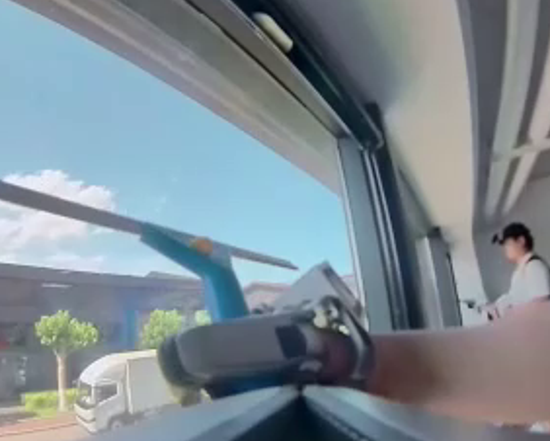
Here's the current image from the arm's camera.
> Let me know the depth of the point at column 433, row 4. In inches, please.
17.8 in.
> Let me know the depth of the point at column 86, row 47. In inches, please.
13.8 in.
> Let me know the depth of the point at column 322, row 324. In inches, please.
7.9 in.
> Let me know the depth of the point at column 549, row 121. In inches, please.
43.0 in.
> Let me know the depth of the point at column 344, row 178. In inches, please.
26.9 in.
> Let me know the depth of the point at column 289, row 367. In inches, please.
6.4 in.
